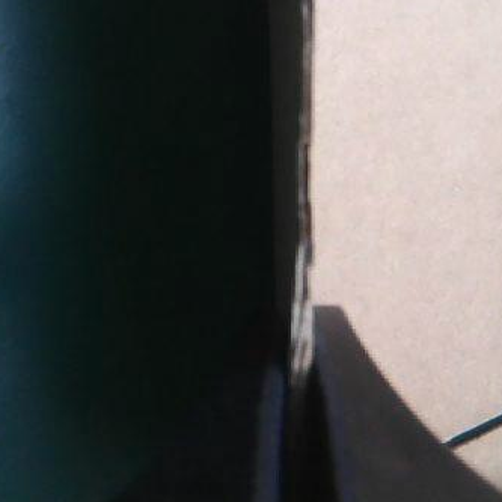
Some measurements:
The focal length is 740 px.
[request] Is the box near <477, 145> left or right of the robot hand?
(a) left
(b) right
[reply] b
